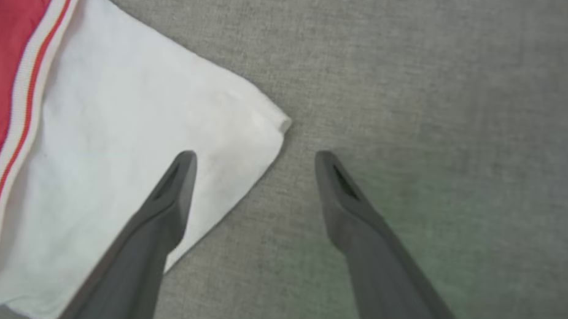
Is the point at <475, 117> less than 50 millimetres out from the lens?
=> nope
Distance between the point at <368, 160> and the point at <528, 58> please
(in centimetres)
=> 6.7 centimetres
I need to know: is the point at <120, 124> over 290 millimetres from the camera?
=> nope
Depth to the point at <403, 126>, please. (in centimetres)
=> 11.3 centimetres
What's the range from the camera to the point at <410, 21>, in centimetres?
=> 11.6 centimetres
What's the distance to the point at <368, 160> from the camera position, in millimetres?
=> 114 millimetres
